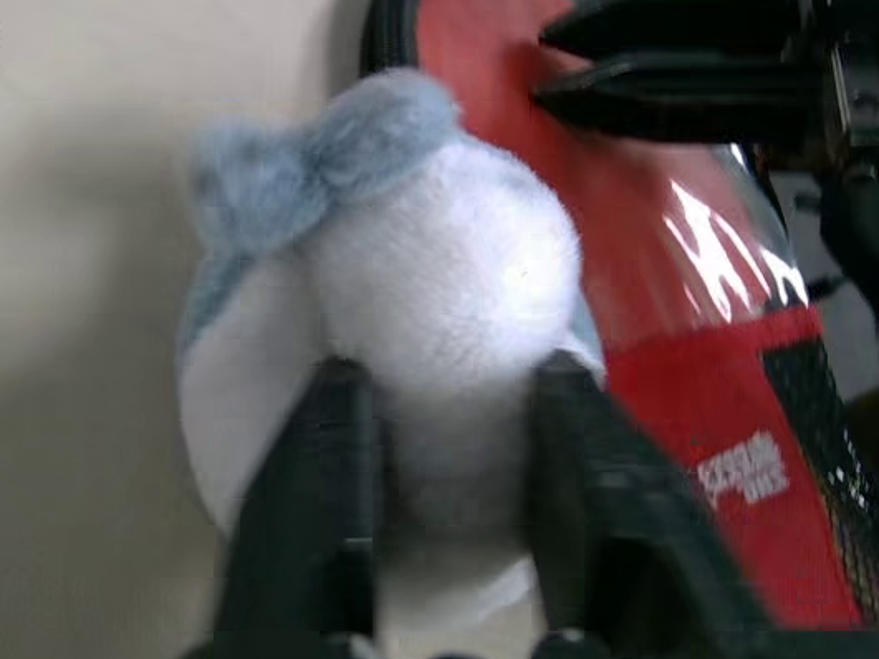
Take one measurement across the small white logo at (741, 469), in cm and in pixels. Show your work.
Physical span ≈ 1.5 cm
Endpoints: (730, 447), (757, 500)
Span in pixels = sqrt((757 - 730)^2 + (500 - 447)^2) = 59 px
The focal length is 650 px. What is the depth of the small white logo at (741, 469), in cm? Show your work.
Distance from the camera = focal length * physical span / span in pixels = 650 * 1.5 / 59 = 16.5 cm
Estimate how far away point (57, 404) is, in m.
0.112
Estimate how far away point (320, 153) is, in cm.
8.6
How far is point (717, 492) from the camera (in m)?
0.167
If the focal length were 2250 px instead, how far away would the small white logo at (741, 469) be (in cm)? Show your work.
Distance from the camera = focal length * physical span / span in pixels = 2250 * 1.5 / 59 = 57.2 cm
